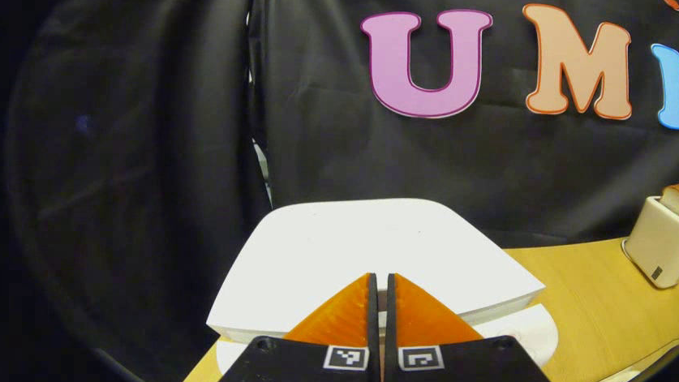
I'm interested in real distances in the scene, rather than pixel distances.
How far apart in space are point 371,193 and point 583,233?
0.653 metres

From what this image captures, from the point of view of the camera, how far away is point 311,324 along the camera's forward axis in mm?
99

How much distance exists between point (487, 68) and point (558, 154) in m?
0.302

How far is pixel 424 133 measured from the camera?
0.587 m

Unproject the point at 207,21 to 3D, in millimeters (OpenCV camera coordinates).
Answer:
(-353, -441, 442)

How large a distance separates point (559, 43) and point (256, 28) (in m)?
0.795

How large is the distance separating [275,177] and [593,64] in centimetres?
93.9

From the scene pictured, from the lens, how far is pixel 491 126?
0.511m

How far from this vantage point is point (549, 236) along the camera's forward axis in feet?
1.779

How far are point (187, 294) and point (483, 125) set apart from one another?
0.857 metres

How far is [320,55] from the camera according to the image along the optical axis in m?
0.606

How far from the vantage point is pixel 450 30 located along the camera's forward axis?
0.452 metres

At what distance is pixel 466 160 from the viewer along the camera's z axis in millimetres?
570

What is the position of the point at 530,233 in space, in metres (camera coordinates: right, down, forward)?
(0.512, 0.151, 0.566)

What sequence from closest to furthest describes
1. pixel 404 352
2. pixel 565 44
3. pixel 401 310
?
pixel 404 352, pixel 401 310, pixel 565 44

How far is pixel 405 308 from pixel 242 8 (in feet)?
2.585

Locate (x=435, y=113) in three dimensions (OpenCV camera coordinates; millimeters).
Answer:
(224, -206, 557)

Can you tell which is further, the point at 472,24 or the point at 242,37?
the point at 242,37

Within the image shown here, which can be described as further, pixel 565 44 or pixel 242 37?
pixel 242 37

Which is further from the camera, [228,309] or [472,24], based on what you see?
[472,24]

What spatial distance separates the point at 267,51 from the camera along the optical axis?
58.8cm

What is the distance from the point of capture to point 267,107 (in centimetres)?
65.2

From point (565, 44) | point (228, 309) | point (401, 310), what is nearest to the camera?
point (401, 310)
